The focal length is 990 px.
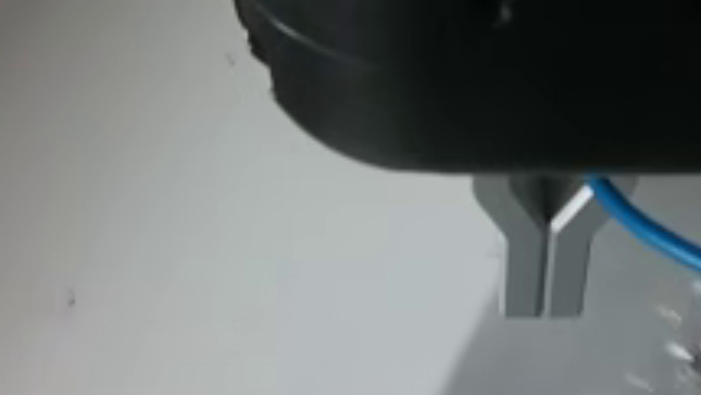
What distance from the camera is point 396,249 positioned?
11.75 inches

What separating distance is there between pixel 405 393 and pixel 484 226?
0.181 feet

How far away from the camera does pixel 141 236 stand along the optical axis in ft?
1.136

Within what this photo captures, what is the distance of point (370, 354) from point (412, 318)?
0.016m

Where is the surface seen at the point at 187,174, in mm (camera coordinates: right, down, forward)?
(-56, -8, 355)

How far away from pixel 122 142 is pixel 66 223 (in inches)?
1.44

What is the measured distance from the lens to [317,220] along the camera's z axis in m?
0.318

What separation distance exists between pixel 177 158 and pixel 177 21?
72 millimetres

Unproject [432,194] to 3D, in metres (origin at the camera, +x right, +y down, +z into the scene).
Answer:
(0.025, -0.001, 0.305)

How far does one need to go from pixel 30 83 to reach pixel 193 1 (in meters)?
0.074

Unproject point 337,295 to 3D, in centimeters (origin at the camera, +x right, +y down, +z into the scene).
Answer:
(-0.4, 2.9, 29.8)

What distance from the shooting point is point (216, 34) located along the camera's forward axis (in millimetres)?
393

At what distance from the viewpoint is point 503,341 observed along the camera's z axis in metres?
0.263

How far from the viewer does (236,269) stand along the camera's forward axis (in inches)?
12.63

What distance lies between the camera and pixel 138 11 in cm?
42.1

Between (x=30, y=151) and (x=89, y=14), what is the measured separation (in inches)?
2.75

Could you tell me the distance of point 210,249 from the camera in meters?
0.330

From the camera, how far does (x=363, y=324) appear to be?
0.945 ft
